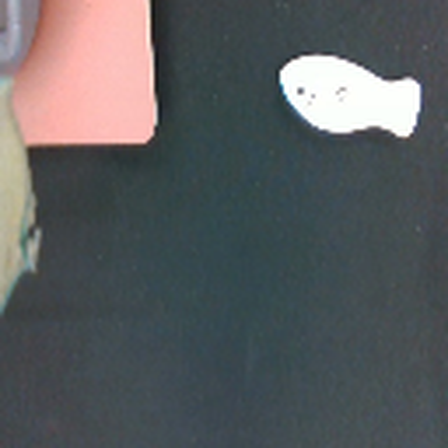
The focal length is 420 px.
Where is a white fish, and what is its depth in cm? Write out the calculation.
Location: (351, 96)
Endpoints: (284, 92), (416, 98)
Span in pixels = sqrt((416 - 284)**2 + (98 - 92)**2) = 132 px
Physical span ~ 9.1 cm
Distance from the camera = focal length * physical span / span in pixels = 420 * 9.1 / 132 = 29.0 cm
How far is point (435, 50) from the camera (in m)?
0.28
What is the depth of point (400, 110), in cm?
29.2
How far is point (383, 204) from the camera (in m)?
0.32
